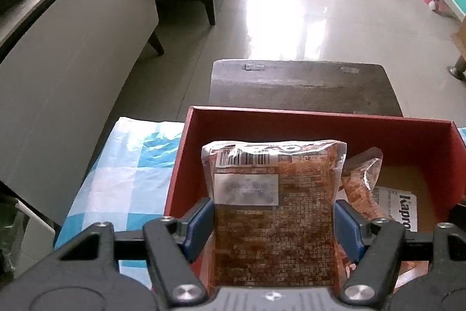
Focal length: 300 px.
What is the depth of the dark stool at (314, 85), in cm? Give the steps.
Actual span ≈ 26.9 cm
Endpoints: (210, 80), (394, 90)
Span in pixels = √((394 − 210)² + (90 − 80)²) = 184 px
Distance from the camera = focal length × actual span / span in pixels = 300 × 26.9 / 184 = 43.9 cm
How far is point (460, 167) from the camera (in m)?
0.257
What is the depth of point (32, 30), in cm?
27.0
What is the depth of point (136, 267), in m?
0.224
